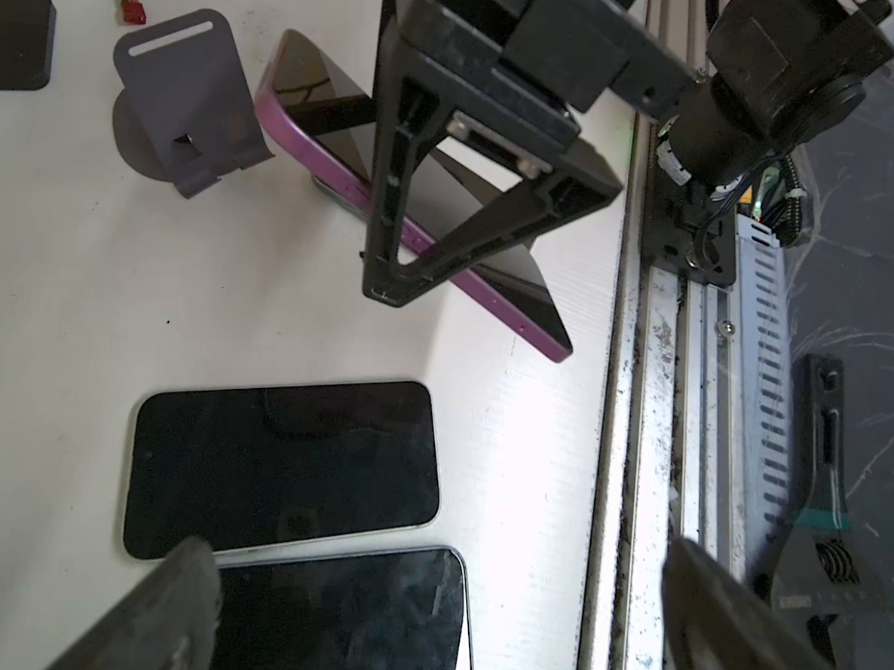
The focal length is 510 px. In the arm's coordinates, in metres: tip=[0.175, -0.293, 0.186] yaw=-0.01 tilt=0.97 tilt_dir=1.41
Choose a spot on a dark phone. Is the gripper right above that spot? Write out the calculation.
Dark phone: at (310, 461)
Where the gripper would land: (365, 572)
Offset right in the image ≈ -0.029 m
Offset up in the image ≈ 0.047 m
Image right, in the arm's axes = (cos(yaw), sin(yaw)) = (cos(-0.01), sin(-0.01)) = (1.000, -0.010)
Image up, in the arm's axes = (-sin(yaw), cos(yaw)) = (0.010, 1.000)
Move = offset right × image right + offset up × image up = -0.029 × (1.000, -0.010) + 0.047 × (0.010, 1.000) = (-0.029, 0.047) m
New position = tip + move = (0.175, -0.293) + (-0.029, 0.047) = (0.146, -0.246) m
Distance to move = √((-0.029)² + 0.047²) = 0.055 m
Lined up (within 0.02 m)? 0.055 ≥ 0.02, so no
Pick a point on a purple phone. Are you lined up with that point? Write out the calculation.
Purple phone: at (310, 119)
Where the gripper would land: (365, 572)
Offset right in the image ≈ -0.034 m
Offset up in the image ≈ 0.106 m
Image right, in the arm's axes = (cos(yaw), sin(yaw)) = (cos(-0.01), sin(-0.01)) = (1.000, -0.010)
Image up, in the arm's axes = (-sin(yaw), cos(yaw)) = (0.010, 1.000)
Move = offset right × image right + offset up × image up = -0.034 × (1.000, -0.010) + 0.106 × (0.010, 1.000) = (-0.033, 0.106) m
New position = tip + move = (0.175, -0.293) + (-0.033, 0.106) = (0.142, -0.187) m
Distance to move = √((-0.033)² + 0.106²) = 0.111 m
Lined up (within 0.02 m)? 0.111 ≥ 0.02, so no
